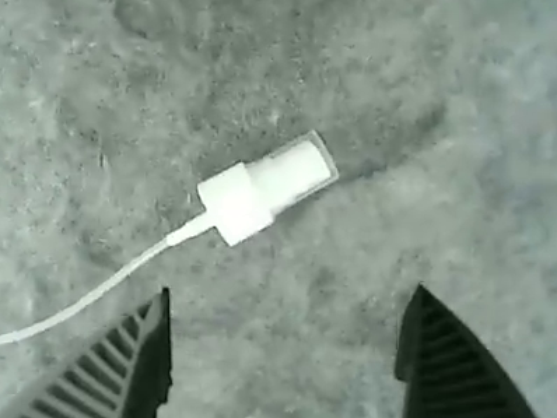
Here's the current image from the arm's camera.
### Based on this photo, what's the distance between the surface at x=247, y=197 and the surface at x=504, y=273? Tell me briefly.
It's about 8.9 centimeters.

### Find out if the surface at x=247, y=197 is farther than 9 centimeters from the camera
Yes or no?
Yes

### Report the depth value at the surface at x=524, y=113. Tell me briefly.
Depth: 20.2 centimeters.

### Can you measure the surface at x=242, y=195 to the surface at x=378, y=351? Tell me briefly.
Close to 7.3 centimeters.

